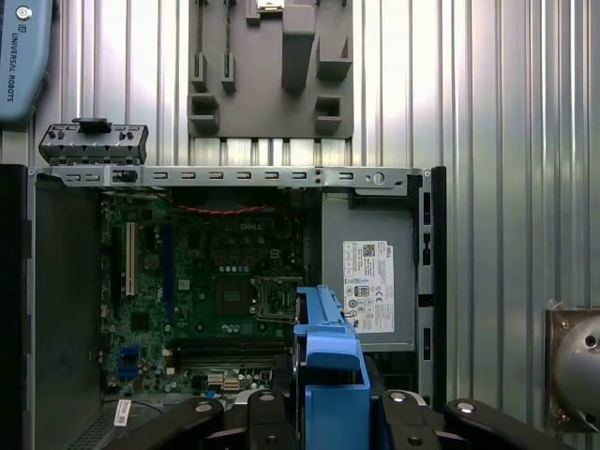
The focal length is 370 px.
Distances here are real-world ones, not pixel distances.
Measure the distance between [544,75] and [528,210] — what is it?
181mm

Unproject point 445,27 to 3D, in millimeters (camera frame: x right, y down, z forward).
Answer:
(191, -266, 482)

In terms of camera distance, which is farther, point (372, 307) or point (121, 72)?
point (121, 72)

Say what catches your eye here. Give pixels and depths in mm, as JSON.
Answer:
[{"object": "motherboard", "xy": [225, 282], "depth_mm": 444}, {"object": "white label", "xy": [367, 286], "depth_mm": 312}]

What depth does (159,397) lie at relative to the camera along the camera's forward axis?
44.4cm

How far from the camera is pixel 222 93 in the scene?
1.504ft

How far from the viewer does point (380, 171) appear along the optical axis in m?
0.300

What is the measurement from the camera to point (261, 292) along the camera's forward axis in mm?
444

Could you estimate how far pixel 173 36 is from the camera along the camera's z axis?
1.529ft

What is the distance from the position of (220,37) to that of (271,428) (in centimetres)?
47.7

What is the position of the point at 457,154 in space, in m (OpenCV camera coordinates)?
(0.204, -0.098, 0.479)

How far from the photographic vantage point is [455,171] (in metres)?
0.479

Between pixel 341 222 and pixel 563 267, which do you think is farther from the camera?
pixel 563 267

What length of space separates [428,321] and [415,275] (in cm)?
3.9

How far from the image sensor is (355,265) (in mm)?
312

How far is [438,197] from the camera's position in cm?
30.3

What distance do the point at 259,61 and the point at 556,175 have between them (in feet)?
1.359

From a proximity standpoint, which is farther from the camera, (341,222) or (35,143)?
(35,143)
